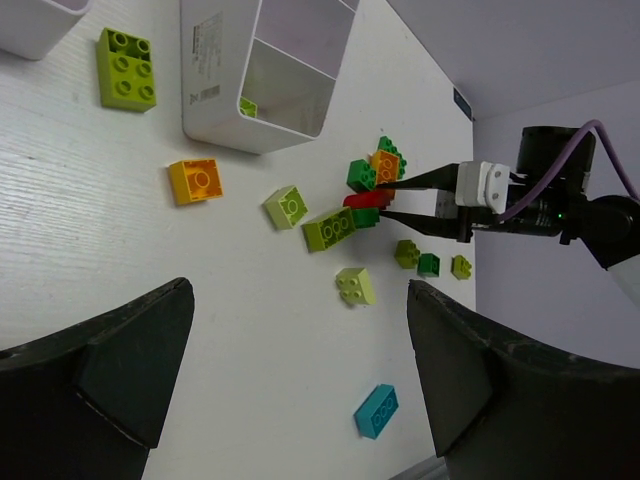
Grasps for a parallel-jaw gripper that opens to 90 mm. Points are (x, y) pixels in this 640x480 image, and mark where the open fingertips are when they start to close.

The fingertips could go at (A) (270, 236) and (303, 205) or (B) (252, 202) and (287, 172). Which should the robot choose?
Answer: A

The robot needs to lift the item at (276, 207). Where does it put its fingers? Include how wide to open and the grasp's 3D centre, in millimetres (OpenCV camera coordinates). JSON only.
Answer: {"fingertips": [[262, 232], [300, 191]], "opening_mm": 73, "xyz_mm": [-30, -33, 395]}

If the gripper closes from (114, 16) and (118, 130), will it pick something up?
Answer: Yes

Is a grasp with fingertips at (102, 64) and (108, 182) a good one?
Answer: No

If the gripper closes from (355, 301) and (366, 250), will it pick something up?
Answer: No

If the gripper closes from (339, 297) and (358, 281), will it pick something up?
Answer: Yes

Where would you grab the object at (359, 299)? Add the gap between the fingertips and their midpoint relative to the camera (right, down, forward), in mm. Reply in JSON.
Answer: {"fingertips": [[344, 315], [358, 263]], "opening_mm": 68, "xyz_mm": [47, 54, 472]}

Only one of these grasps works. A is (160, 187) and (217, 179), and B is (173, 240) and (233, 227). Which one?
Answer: A

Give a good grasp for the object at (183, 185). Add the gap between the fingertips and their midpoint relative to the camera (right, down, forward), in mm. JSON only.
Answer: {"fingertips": [[143, 151], [225, 217]], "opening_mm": 85, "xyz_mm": [-100, -46, 316]}

